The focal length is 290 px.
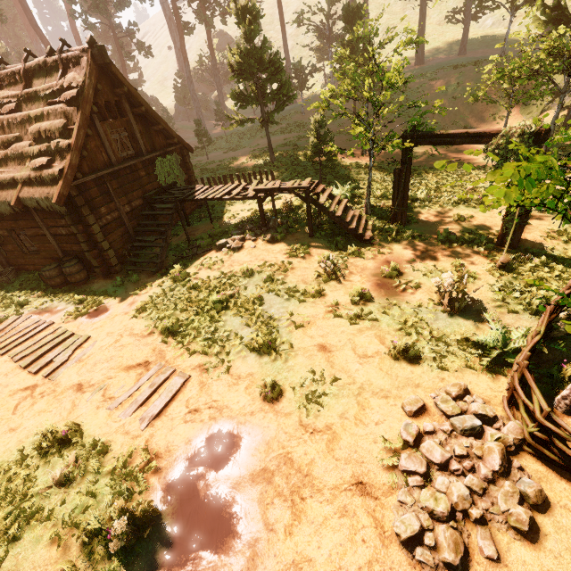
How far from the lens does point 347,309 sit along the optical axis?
8.12m

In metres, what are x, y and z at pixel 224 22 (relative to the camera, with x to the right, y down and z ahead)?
(-7.13, -30.66, 33.31)

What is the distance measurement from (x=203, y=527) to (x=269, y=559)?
1.12 meters

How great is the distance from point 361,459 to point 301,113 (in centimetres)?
3720

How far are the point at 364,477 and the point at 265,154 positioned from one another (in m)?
23.3

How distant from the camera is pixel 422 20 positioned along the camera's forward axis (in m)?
31.1

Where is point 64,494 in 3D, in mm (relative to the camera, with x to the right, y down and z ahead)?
(-3701, 3507, 4785)

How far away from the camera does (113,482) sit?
486cm

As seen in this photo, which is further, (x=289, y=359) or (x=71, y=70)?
(x=71, y=70)

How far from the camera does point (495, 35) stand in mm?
35406

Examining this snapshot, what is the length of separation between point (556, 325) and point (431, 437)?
448 cm

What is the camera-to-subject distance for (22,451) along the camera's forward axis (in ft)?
19.1

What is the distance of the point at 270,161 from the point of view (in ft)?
68.6

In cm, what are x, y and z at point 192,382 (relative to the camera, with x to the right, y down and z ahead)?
(-217, 226, 666)

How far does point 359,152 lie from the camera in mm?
21453

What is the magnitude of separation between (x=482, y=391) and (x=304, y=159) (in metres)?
14.1

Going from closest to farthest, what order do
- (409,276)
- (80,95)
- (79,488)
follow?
(79,488) → (409,276) → (80,95)

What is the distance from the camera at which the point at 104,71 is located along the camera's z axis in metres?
12.0

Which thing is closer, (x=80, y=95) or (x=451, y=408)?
(x=451, y=408)

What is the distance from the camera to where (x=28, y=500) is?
4867 millimetres

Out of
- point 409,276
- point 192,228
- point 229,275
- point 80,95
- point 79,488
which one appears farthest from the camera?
point 192,228

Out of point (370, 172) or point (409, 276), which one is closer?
point (409, 276)

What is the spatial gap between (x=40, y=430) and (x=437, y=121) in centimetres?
3253
